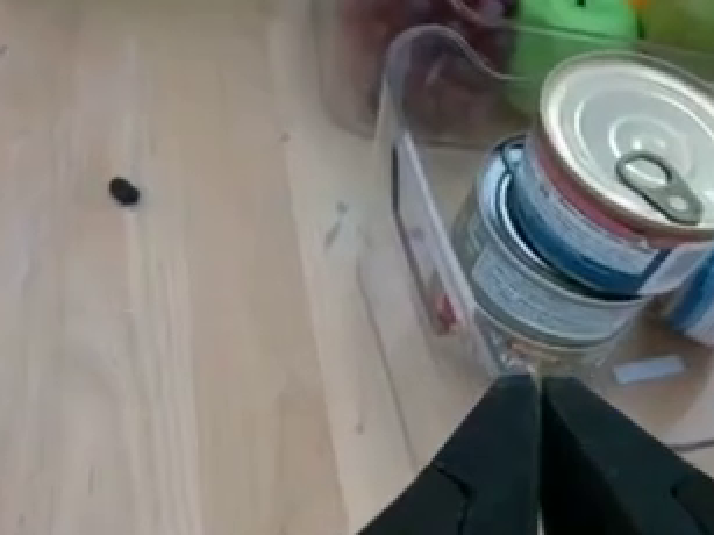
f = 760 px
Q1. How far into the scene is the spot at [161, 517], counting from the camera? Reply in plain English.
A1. The spot at [161, 517] has a depth from the camera of 25.5 cm.

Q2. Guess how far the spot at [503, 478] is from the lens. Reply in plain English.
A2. Judging by eye, the spot at [503, 478] is 7.1 cm from the camera.

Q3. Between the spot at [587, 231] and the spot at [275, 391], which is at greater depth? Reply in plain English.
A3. Of the spot at [587, 231] and the spot at [275, 391], the one with the larger depth is the spot at [275, 391].

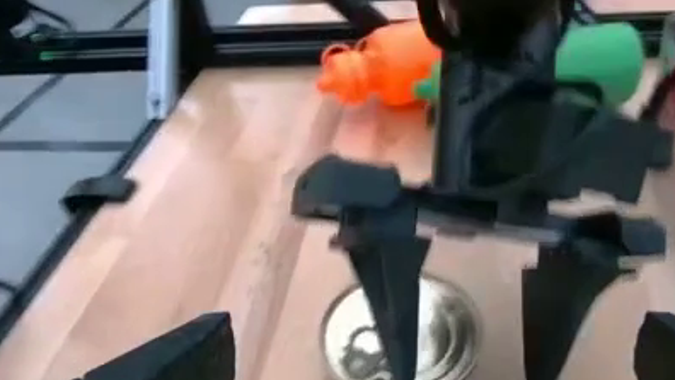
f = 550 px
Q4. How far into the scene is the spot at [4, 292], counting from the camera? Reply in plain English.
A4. The spot at [4, 292] has a depth from the camera of 40.9 cm.

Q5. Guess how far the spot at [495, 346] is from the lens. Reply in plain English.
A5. Judging by eye, the spot at [495, 346] is 31.3 cm from the camera.

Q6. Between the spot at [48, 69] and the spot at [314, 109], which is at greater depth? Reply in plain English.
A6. Of the spot at [48, 69] and the spot at [314, 109], the one with the larger depth is the spot at [48, 69].

